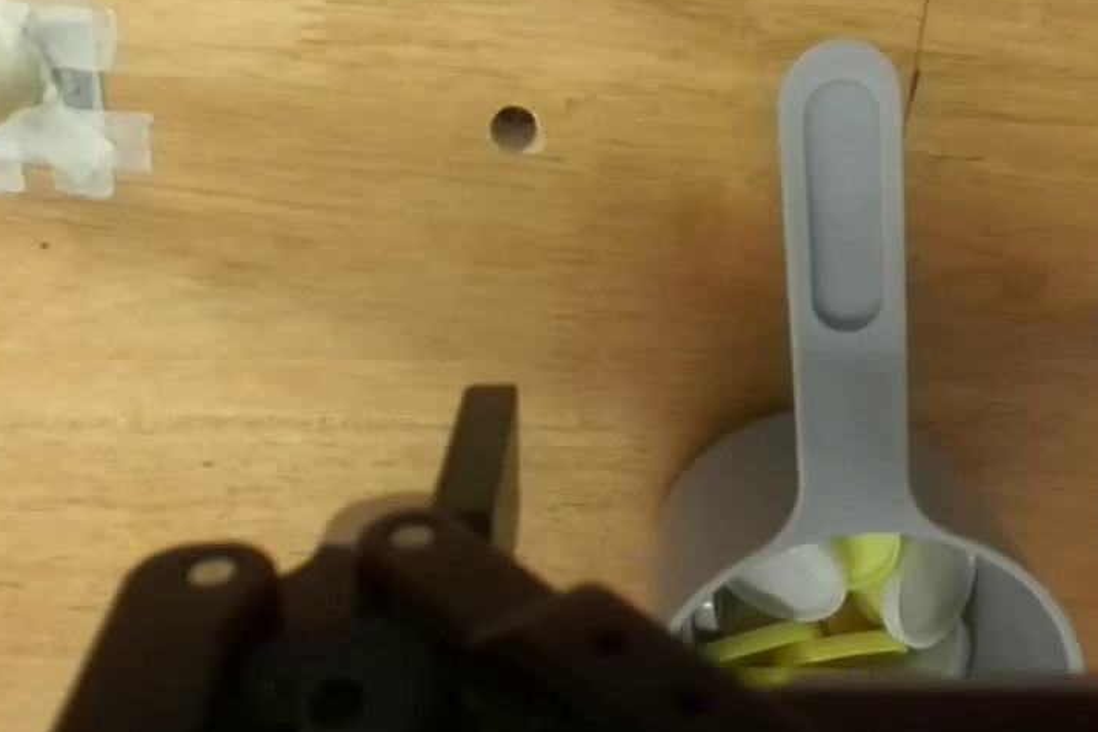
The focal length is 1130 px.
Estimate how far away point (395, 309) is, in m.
0.25
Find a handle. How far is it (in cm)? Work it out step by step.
Location: (838, 88)
Edges: (788, 288), (905, 284)
Span in the image = sqrt((905 - 788)**2 + (288 - 284)**2) = 117 px
Physical span ~ 1.9 cm
Depth = focal length * physical span / span in the image = 1130 * 1.9 / 117 = 18.4 cm
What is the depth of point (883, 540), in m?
0.23
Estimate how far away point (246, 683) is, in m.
0.10
